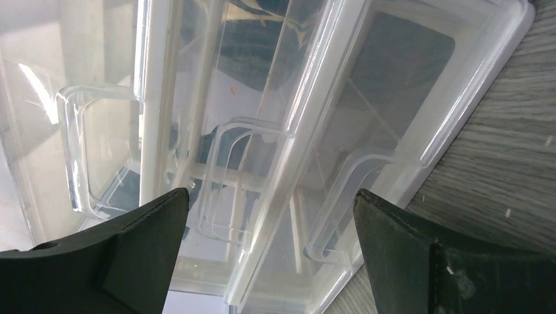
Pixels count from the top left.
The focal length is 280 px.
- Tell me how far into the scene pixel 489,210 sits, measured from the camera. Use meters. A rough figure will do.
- 0.11 m
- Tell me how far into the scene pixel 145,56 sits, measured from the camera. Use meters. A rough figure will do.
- 0.11 m
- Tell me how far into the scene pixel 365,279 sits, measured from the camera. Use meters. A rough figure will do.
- 0.18 m
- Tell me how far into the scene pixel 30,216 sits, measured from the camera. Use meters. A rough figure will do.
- 0.21 m
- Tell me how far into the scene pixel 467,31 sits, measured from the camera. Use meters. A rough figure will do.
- 0.13 m
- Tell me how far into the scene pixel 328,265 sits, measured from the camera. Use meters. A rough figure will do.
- 0.21 m
